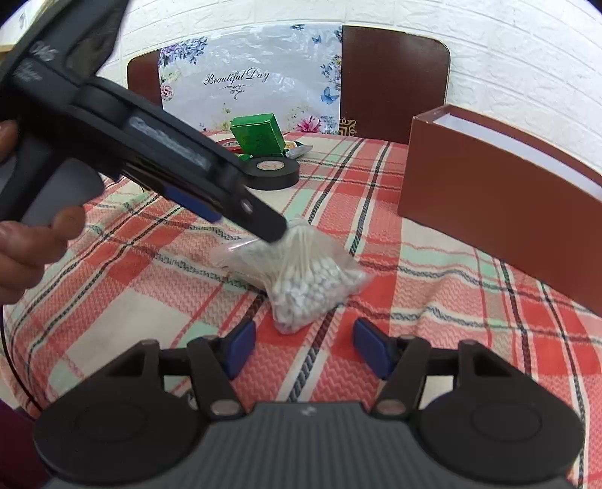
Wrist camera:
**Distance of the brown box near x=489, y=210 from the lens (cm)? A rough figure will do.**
It's about 21 centimetres away.

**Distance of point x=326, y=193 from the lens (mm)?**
315 millimetres, roughly.

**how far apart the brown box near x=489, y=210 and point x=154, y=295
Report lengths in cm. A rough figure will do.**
Somewhere around 28 centimetres.

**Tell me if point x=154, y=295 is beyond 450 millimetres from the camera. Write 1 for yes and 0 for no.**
0

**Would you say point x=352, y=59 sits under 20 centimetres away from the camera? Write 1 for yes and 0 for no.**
0

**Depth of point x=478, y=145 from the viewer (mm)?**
Approximately 182 millimetres.

